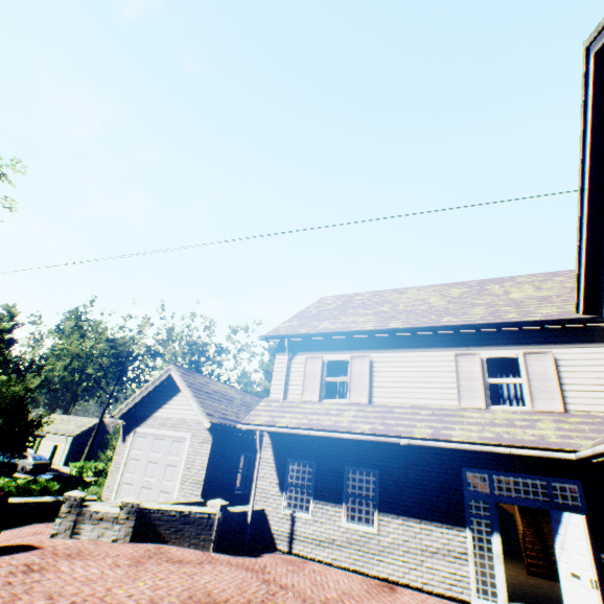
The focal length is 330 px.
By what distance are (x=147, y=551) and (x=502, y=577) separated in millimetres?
8223

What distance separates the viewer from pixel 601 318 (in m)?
8.91

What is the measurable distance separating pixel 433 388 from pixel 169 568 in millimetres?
8099

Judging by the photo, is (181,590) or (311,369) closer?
(181,590)

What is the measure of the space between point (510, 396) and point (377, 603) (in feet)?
20.8

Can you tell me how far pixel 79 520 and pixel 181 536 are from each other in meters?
2.45

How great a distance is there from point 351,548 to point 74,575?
6.82 m

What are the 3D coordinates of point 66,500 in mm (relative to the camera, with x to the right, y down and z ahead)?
(-5737, 4834, 7882)

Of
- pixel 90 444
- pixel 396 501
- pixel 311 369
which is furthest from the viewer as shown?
pixel 90 444

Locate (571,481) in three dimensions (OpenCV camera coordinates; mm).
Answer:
(6401, 4283, 8061)

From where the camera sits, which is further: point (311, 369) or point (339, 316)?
point (339, 316)

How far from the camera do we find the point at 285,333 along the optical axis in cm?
1312

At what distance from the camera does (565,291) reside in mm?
11910

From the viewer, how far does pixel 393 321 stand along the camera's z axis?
12.1 metres

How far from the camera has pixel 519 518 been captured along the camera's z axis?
13.7 meters

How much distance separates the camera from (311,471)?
1106 cm

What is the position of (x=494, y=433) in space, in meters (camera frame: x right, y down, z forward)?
(4.76, 3.26, 8.33)

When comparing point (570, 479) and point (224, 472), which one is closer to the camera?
point (570, 479)

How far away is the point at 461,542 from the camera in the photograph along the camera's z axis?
8393 mm

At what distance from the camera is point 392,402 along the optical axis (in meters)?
10.6

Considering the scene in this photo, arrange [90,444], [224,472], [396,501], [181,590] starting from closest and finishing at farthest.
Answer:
[181,590], [396,501], [224,472], [90,444]

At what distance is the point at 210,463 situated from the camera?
12538 millimetres

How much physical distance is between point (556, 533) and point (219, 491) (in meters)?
10.6
